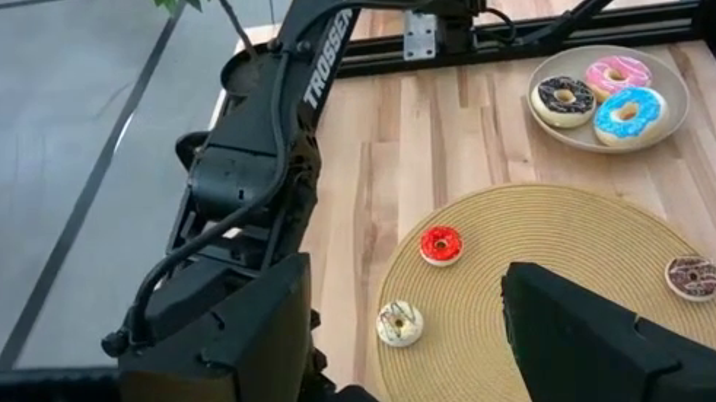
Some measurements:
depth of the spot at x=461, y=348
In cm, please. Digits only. 48.8
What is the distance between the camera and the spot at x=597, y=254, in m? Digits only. 0.516
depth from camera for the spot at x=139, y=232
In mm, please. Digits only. 1833
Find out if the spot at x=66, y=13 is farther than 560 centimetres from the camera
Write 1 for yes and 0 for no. 0
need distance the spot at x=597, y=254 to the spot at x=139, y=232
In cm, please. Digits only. 172.1
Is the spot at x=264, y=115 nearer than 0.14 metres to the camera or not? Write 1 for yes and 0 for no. 0
